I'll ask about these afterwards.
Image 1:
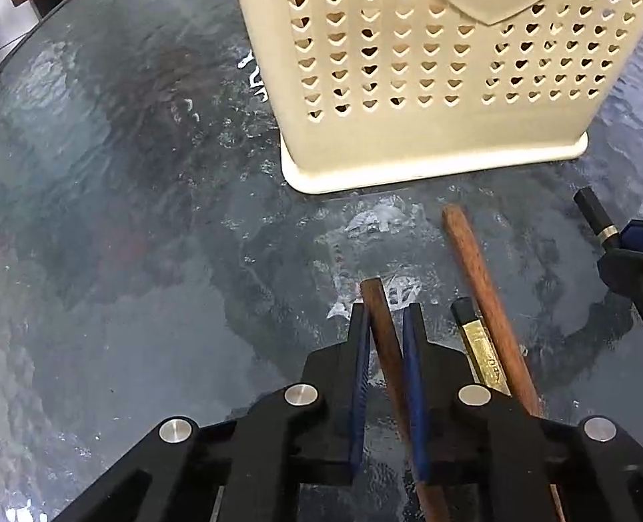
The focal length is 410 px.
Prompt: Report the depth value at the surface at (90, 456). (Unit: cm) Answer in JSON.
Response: {"result_cm": 12.3}

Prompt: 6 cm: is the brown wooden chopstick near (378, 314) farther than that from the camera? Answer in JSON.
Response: {"result": true}

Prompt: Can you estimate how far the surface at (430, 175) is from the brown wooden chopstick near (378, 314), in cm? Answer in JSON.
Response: {"result_cm": 5.8}

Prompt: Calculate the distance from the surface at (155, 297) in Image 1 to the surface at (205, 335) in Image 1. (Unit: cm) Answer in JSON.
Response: {"result_cm": 2.7}

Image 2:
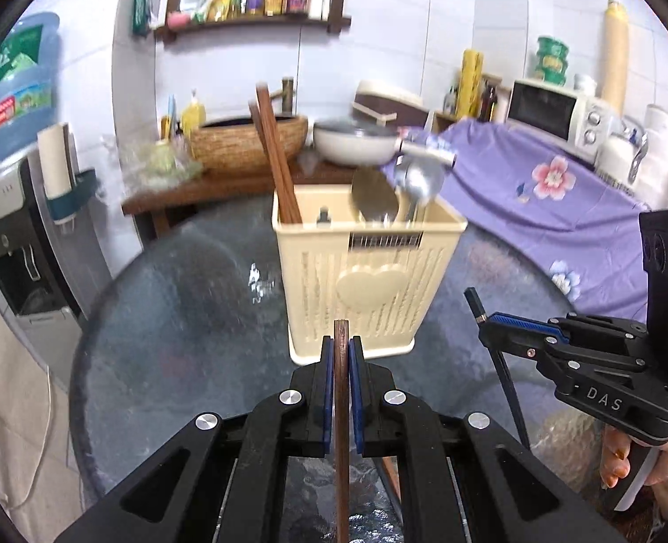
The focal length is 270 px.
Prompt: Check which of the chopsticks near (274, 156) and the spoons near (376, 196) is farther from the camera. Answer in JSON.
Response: {"result": "spoons"}

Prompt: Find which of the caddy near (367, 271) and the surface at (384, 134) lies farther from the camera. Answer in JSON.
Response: {"result": "surface at (384, 134)"}

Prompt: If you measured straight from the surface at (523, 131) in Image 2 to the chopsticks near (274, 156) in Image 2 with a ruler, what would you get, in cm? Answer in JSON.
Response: {"result_cm": 105.8}

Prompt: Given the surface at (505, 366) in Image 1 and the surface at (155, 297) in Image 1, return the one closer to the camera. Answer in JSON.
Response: {"result": "surface at (505, 366) in Image 1"}

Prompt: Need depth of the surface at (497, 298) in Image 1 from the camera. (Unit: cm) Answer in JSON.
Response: {"result_cm": 12.3}

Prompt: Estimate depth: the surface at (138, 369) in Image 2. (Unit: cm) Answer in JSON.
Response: {"result_cm": 23.0}

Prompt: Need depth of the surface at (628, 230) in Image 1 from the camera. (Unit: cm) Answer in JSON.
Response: {"result_cm": 11.8}

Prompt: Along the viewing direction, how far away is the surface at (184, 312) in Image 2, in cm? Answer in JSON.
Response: {"result_cm": 30.5}

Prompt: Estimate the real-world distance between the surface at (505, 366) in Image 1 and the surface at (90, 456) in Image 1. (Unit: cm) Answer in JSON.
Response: {"result_cm": 14.8}

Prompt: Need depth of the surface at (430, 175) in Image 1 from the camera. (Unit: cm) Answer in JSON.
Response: {"result_cm": 15.0}

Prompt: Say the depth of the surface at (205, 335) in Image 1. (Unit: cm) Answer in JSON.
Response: {"result_cm": 13.8}

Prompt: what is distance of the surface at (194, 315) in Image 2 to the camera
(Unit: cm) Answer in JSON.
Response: {"result_cm": 30.4}

